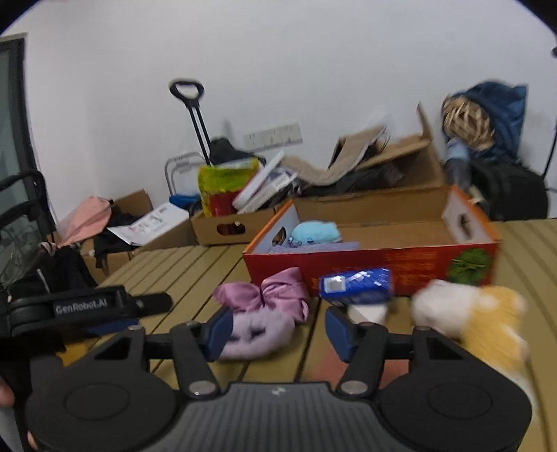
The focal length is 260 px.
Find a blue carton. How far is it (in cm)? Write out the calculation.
Position in the image: (358, 286)
Endpoints: (319, 291), (391, 284)
Apparent span = sqrt((391 - 319)^2 + (291 - 284)^2) = 72 px
Real span: about 7.6 cm
Distance from the camera = focal length * real span / apparent span = 260 * 7.6 / 72 = 27.4 cm
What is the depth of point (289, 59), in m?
0.834
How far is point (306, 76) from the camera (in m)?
0.855
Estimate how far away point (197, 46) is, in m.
0.885
